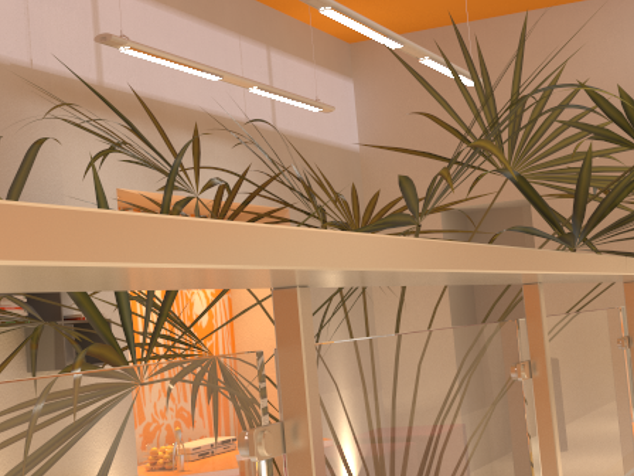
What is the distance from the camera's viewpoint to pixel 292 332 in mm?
1218

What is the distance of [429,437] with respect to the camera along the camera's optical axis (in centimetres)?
164

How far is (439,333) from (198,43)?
7.69 metres

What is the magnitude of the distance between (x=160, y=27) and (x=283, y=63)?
6.80ft

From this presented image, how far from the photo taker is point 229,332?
10469 mm

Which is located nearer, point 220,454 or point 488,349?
point 220,454

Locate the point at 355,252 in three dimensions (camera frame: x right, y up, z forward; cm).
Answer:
(3, -1, 97)

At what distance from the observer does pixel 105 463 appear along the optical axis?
0.95 metres

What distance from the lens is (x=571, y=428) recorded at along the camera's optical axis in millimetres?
2413

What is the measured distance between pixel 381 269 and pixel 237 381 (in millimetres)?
214

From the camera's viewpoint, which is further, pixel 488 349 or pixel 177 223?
pixel 488 349

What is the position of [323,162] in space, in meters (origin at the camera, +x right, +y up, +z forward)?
(0.06, 0.68, 11.17)

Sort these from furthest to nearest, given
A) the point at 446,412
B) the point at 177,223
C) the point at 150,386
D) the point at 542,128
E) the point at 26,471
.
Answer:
the point at 542,128 → the point at 446,412 → the point at 150,386 → the point at 26,471 → the point at 177,223

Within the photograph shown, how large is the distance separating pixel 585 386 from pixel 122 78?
6.01 meters

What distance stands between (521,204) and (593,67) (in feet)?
5.04

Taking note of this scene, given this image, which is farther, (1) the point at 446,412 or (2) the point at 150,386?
(1) the point at 446,412

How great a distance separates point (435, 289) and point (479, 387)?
9.87 metres

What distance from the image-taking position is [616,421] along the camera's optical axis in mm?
2842

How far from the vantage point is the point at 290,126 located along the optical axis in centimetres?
1059

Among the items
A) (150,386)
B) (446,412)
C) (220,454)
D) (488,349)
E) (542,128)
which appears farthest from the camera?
(542,128)

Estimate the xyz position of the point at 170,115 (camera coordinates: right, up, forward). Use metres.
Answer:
(-1.02, 0.85, 8.68)

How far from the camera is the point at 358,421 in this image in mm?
1423

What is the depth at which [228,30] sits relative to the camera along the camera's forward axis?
31.8ft
